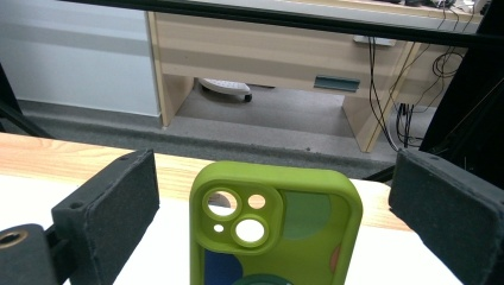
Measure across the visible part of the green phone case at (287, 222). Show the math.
Actual size ≈ 7.5 cm
Opposite edges: (189, 222), (360, 222)
Apparent size = 360 - 189 = 171 px
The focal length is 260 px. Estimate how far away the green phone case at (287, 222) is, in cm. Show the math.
Depth = focal length * actual size / apparent size = 260 * 7.5 / 171 = 11.4 cm
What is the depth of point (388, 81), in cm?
123.3
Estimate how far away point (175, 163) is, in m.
0.366
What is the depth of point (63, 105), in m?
1.476
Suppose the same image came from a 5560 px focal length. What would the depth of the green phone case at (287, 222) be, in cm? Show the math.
Depth = focal length * actual size / apparent size = 5560 * 7.5 / 171 = 243.9 cm
